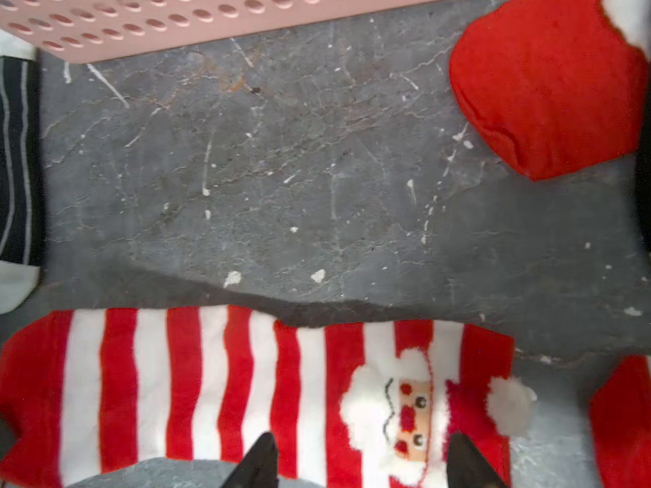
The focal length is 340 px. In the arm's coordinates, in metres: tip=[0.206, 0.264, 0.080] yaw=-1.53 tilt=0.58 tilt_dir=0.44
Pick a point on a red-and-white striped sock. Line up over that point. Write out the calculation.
Red-and-white striped sock: at (117, 388)
Where the gripper would land: (402, 385)
Offset right in the picture: about -0.138 m
Offset up in the picture: about -0.006 m
Picture right, in the arm's axes = (cos(yaw), sin(yaw)) = (cos(-1.53), sin(-1.53)) = (0.041, -0.999)
Picture up, in the arm's axes = (-sin(yaw), cos(yaw)) = (0.999, 0.041)
Move = offset right * picture right + offset up * picture up = -0.138 * (0.041, -0.999) + (-0.006) * (0.999, 0.041) = (-0.012, 0.138) m
Target = tip + move = (0.206, 0.264) + (-0.012, 0.138) = (0.194, 0.402) m
Distance to move = sqrt((-0.012)^2 + 0.138^2) = 0.139 m
Lined up to begin with (within 0.02 m)? 0.139 >= 0.02, so no
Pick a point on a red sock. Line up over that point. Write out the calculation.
Red sock: at (547, 74)
Where the gripper would land: (402, 385)
Offset right in the picture: about 0.064 m
Offset up in the picture: about 0.131 m
Picture right, in the arm's axes = (cos(yaw), sin(yaw)) = (cos(-1.53), sin(-1.53)) = (0.041, -0.999)
Picture up, in the arm's axes = (-sin(yaw), cos(yaw)) = (0.999, 0.041)
Move = offset right * picture right + offset up * picture up = 0.064 * (0.041, -0.999) + 0.131 * (0.999, 0.041) = (0.133, -0.059) m
Target = tip + move = (0.206, 0.264) + (0.133, -0.059) = (0.339, 0.205) m
Distance to move = sqrt(0.133^2 + (-0.059)^2) = 0.145 m
Lined up to begin with (within 0.02 m)? 0.145 >= 0.02, so no
